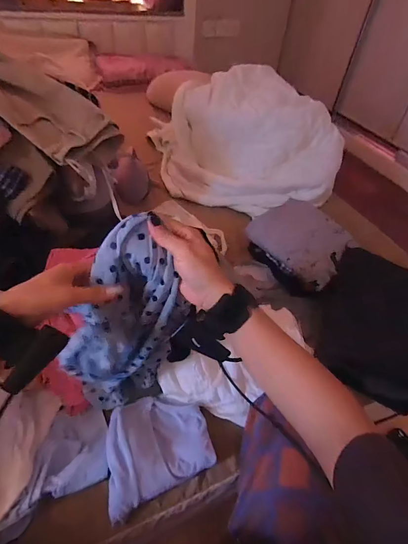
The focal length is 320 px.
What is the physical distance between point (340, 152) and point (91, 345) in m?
0.997

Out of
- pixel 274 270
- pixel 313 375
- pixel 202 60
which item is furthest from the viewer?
pixel 202 60

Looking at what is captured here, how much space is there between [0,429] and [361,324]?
706 mm

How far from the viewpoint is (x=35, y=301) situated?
0.311 metres

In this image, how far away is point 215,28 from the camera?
2.003 meters

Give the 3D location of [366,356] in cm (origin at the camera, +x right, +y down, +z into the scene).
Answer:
(34.5, 18.0, 68.1)

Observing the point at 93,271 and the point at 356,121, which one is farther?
the point at 356,121

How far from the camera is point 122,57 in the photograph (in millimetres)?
1762

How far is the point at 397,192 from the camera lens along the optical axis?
67.84 inches

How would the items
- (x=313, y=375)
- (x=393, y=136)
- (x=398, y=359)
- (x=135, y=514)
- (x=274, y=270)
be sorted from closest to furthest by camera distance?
(x=313, y=375), (x=135, y=514), (x=398, y=359), (x=274, y=270), (x=393, y=136)

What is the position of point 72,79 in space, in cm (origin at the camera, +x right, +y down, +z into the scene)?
(-68.3, -100.2, 166.6)

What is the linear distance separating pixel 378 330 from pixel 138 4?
2145mm

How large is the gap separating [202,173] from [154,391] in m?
0.753

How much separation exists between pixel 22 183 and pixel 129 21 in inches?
68.14

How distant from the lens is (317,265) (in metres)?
0.737

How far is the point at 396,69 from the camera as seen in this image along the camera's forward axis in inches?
62.90

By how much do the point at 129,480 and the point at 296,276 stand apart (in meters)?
0.536

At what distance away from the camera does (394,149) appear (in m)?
1.599

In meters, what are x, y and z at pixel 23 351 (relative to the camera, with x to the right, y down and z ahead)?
(-0.183, 0.080, 0.324)

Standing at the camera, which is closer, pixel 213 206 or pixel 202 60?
pixel 213 206

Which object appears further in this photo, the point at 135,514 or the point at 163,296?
the point at 135,514

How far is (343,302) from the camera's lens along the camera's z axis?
2.393ft

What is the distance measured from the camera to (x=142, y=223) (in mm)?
343
